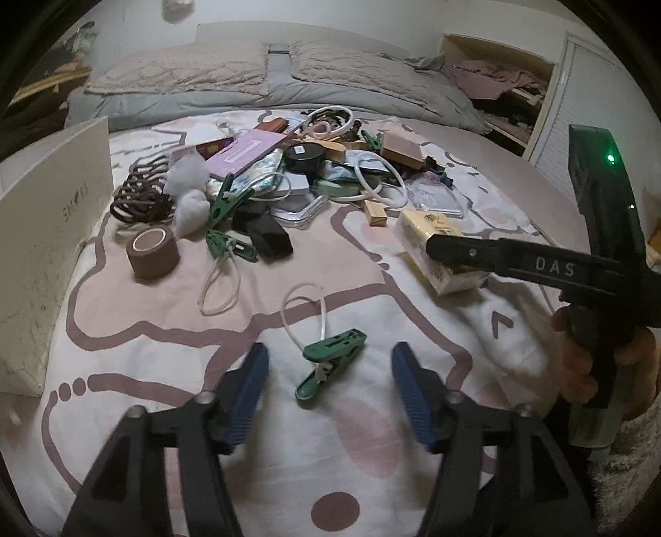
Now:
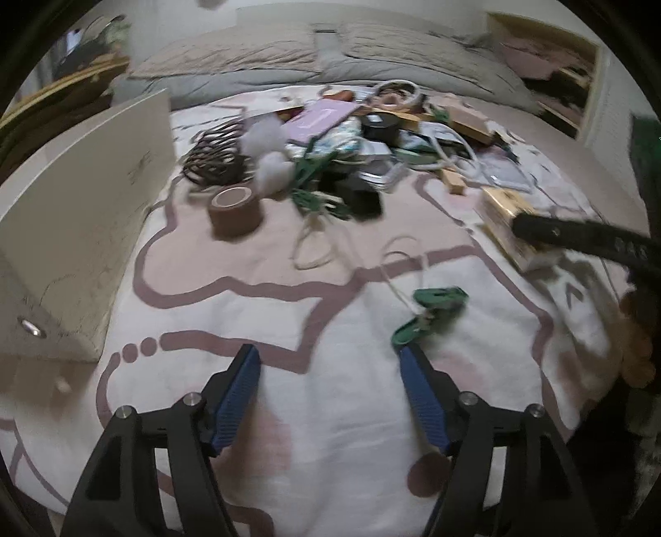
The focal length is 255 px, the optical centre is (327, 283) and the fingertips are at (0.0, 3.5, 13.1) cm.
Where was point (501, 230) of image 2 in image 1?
[418, 253]
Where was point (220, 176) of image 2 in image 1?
[147, 213]
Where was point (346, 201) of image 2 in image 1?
[255, 243]
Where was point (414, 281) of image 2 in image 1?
[315, 325]
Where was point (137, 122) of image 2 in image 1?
[75, 156]
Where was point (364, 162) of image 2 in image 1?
[280, 198]
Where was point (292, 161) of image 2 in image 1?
[209, 200]
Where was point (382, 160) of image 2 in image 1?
[303, 195]
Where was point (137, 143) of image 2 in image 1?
[73, 177]
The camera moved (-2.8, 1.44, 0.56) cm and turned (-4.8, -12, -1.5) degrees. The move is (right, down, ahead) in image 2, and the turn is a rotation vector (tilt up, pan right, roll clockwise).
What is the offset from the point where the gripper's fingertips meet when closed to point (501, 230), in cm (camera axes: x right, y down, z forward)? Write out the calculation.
Match in image 1: (418, 253)
Lens distortion: too large to triangulate
Depth: about 15.8 cm
Right of the camera: about 13.2 cm
Down from the camera: about -4.1 cm
Offset = (right, down, depth) - fingertips = (13.2, -4.1, 15.8) - (0.0, 3.5, 13.1) = (13.2, -7.6, 2.7) cm
Between the fingers? no
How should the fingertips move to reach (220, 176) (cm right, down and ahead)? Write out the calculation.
Match in image 1: (147, 213)
Lens distortion: large, but it has little effect on this depth
Without the rotation = (147, 213) rotated by (4.8, 12, 1.5) degrees = (216, 195)
Disparity in y = 195 - 176 = 19 px
Pixels from centre = 195 - 283 = -88 px
Depth = (focal length * move down - pixels from centre * move ahead) / disparity = (255 * 1.44 - (-88) * 0.56) / 19 = (367.2 - (-49.28)) / 19 = 416.48 / 19 = 21.9 cm
Right of the camera: about -10.5 cm
Down from the camera: about -10.6 cm
Offset = (right, down, depth) - fingertips = (-10.5, -10.6, 21.9) - (0.0, 3.5, 13.1) = (-10.5, -14.1, 8.8) cm
Between the fingers? no
